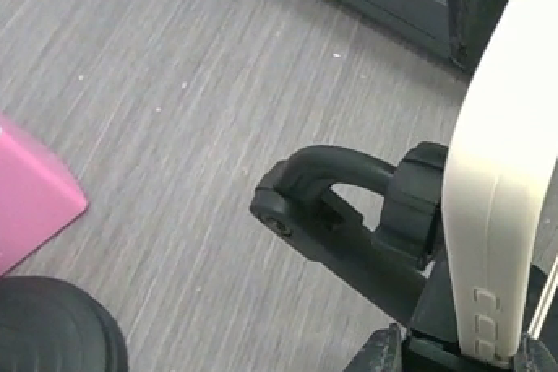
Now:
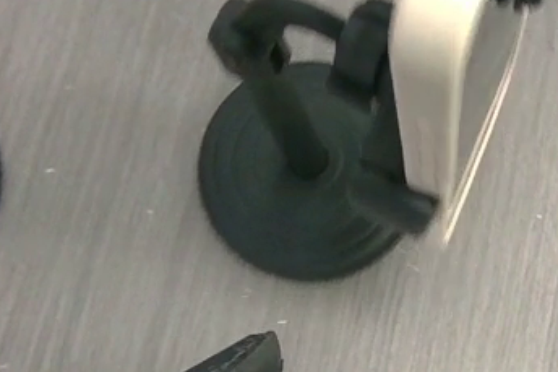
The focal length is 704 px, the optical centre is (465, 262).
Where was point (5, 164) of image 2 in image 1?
[131, 368]
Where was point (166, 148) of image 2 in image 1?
[289, 347]
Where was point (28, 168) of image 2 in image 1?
[152, 370]
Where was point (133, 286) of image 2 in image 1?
out of view
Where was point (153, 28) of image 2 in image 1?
hidden
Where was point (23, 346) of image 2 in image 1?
out of view
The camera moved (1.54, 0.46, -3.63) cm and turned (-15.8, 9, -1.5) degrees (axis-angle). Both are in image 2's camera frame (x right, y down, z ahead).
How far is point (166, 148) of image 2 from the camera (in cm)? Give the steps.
Same point in image 1: (289, 347)
Lens distortion: small
Corrected for the turn = (289, 347) rotated by (15.8, -9, 1.5) degrees = (164, 144)
Shift in y = 144 - 148 = -4 px, too small to triangulate
Depth ~ 35.6 cm
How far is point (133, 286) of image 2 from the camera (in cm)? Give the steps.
Same point in image 1: out of view, so can't triangulate
Depth ~ 34.1 cm
